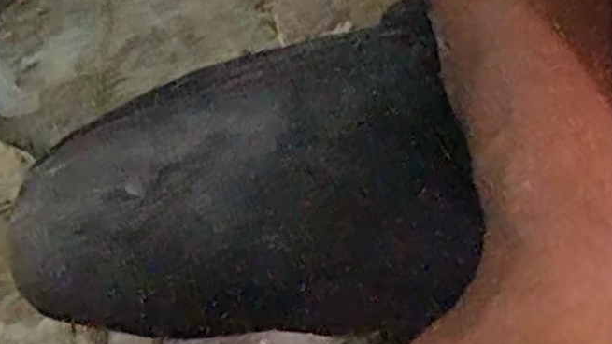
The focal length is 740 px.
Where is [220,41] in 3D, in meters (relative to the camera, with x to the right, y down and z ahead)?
(-0.106, -0.160, 0.896)

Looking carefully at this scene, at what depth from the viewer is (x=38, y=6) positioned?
88.1 cm

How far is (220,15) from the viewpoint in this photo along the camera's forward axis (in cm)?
90.3

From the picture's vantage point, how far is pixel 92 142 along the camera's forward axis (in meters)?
0.470

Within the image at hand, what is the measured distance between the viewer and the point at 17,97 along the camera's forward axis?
2.516 feet

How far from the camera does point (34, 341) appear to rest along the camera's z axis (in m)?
0.641

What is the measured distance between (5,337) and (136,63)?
1.161 ft

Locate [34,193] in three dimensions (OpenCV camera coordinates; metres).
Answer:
(-0.175, 0.014, 0.463)

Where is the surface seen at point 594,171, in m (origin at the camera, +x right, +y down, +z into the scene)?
(0.095, 0.000, 0.254)

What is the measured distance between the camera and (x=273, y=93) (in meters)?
0.460

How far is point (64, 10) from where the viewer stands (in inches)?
34.69

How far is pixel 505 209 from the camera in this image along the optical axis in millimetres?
241

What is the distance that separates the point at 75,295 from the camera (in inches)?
18.42

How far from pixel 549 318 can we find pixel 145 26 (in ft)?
2.466
